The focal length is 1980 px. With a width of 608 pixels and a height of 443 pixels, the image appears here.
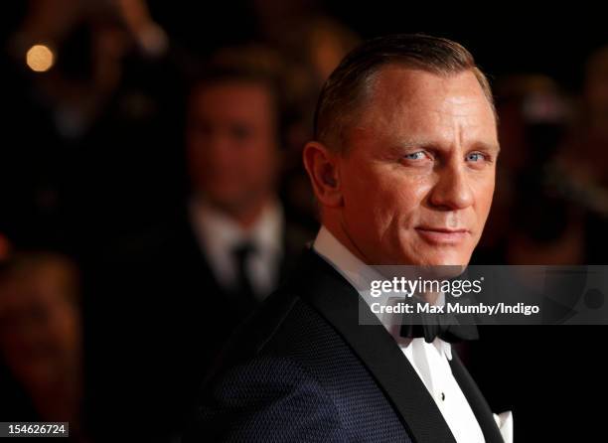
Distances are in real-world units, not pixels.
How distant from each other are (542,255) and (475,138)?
3186 millimetres

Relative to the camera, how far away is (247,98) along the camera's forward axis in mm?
7711

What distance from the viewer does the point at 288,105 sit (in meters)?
7.97

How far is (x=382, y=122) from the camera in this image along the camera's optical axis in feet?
11.3

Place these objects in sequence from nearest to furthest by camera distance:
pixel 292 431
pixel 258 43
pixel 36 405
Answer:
pixel 292 431 → pixel 36 405 → pixel 258 43

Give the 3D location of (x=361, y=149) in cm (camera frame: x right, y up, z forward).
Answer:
(10, 13, 348)

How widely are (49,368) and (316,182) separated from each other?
9.89 feet

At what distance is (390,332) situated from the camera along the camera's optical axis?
3.51 meters

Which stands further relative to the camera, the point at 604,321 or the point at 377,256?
the point at 604,321

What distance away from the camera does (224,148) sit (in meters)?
7.55

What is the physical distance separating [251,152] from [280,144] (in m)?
0.26

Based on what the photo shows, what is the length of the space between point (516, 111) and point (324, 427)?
444 centimetres

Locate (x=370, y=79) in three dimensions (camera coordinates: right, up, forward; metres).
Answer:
(0.12, 0.25, 3.52)

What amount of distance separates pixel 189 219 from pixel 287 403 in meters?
4.29

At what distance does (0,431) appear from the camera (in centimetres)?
550

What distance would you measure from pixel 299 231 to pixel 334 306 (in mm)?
4432

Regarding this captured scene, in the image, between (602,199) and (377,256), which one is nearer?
(377,256)

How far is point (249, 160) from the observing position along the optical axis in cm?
764

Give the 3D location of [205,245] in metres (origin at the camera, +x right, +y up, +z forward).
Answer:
(-0.36, -0.09, 7.29)

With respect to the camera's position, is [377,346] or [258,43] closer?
[377,346]

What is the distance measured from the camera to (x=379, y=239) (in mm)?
3469

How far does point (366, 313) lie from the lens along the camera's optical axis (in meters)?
3.50

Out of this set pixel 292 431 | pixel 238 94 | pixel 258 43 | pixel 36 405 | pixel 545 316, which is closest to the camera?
pixel 292 431
